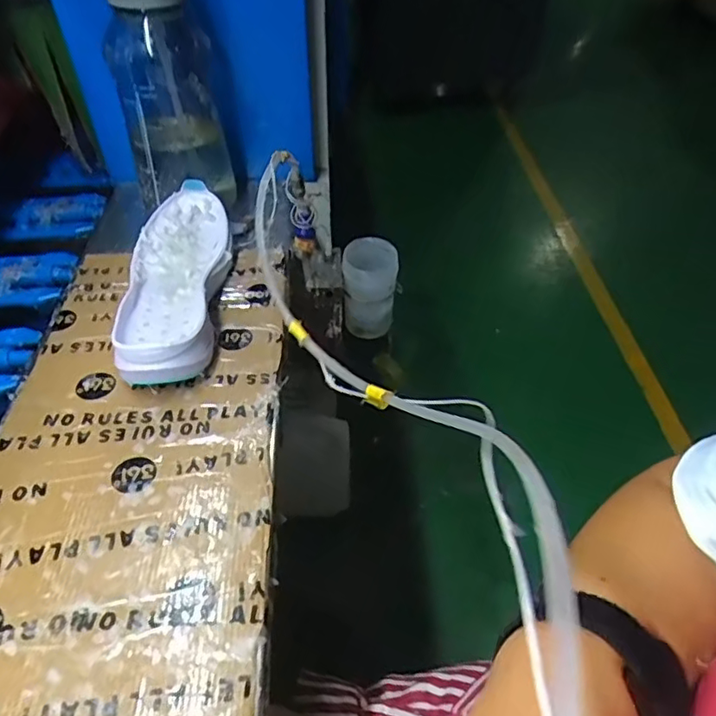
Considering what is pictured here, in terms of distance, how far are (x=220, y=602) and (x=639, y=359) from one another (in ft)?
6.29

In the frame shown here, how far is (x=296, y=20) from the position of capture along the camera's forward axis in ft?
2.17

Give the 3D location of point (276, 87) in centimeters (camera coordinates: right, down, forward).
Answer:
(-10.3, -34.2, 72.5)

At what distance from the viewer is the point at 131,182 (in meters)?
0.77

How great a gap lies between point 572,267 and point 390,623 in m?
1.77

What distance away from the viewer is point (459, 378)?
6.712 ft

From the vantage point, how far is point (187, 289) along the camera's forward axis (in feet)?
1.96

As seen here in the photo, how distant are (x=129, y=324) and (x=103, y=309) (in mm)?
79

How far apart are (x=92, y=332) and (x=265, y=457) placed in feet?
0.80

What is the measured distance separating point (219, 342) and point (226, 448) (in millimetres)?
133

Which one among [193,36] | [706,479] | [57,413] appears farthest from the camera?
[193,36]

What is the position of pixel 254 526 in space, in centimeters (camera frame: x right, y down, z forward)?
(-7.8, 12.7, 43.2)

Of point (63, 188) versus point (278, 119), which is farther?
point (63, 188)

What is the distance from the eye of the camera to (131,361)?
0.49 meters

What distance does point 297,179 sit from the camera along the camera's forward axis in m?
0.64

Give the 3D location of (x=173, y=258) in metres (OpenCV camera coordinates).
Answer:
(-0.205, -0.111, 0.635)

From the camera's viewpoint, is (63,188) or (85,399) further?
(63,188)

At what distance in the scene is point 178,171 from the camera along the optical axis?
2.208 feet

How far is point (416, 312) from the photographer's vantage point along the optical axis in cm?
192.2

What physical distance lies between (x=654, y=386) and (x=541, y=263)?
0.82m

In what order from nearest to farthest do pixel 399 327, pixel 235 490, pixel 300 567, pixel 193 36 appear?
pixel 235 490 < pixel 193 36 < pixel 300 567 < pixel 399 327

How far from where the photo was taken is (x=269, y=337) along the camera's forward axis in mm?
578

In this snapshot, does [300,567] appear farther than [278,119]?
Yes
